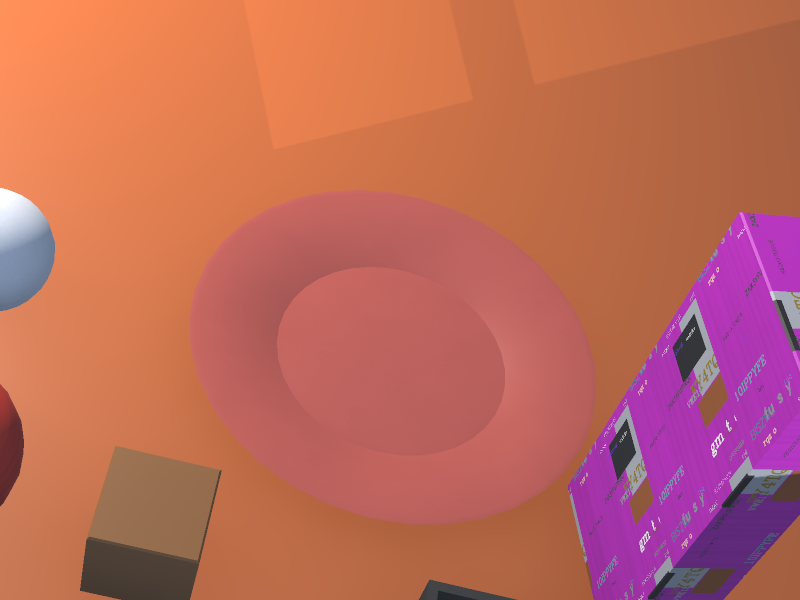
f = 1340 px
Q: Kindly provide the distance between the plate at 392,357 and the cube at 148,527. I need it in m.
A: About 0.176 meters.
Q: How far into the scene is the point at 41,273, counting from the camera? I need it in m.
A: About 0.601 meters.
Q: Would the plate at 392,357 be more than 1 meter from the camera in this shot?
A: No.
